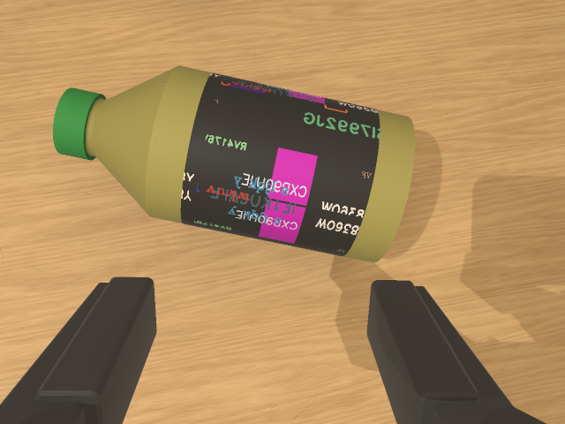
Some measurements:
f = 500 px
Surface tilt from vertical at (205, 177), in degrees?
54
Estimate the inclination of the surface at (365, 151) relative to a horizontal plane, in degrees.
4
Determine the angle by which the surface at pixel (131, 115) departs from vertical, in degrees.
54
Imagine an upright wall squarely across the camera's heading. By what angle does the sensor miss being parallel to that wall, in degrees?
76
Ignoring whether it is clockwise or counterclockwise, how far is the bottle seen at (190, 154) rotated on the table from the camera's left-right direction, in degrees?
11
